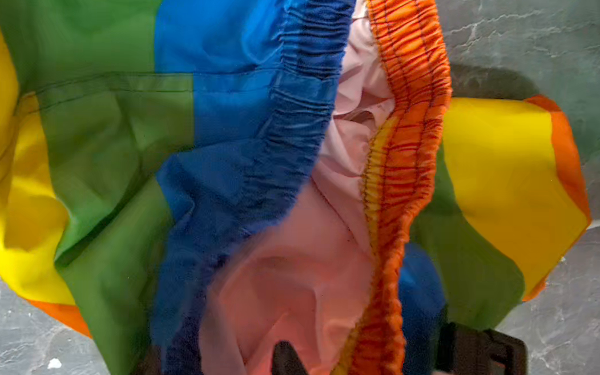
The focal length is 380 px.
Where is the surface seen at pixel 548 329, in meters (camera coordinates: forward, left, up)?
(0.393, -0.202, -0.109)

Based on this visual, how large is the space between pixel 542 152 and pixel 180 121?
0.218 meters

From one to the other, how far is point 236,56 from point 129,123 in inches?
2.24

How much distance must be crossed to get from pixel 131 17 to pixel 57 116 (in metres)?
0.051

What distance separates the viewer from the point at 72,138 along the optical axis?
0.145 m

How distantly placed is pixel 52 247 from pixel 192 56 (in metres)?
0.095

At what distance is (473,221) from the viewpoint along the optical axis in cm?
25.1

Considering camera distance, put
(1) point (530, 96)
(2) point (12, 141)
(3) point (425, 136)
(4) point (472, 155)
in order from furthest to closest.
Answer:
(1) point (530, 96)
(4) point (472, 155)
(3) point (425, 136)
(2) point (12, 141)

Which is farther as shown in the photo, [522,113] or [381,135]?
[522,113]

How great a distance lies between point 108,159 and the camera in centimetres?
15.1

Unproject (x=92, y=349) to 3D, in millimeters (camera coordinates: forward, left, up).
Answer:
(206, 118, -86)

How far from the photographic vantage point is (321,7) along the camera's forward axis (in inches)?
6.87

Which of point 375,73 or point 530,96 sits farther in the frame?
point 530,96

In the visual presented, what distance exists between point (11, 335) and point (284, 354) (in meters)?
0.179

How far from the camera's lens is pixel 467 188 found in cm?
25.1

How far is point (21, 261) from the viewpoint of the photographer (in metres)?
0.127

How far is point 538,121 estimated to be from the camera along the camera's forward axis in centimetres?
26.5

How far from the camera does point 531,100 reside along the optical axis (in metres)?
0.280

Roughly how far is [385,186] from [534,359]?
0.290 metres

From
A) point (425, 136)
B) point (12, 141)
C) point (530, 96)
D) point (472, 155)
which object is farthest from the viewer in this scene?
point (530, 96)

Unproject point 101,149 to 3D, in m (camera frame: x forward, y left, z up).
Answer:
(0.150, 0.085, 0.015)

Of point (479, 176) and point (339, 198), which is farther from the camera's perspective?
point (479, 176)

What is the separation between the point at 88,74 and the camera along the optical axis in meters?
0.149
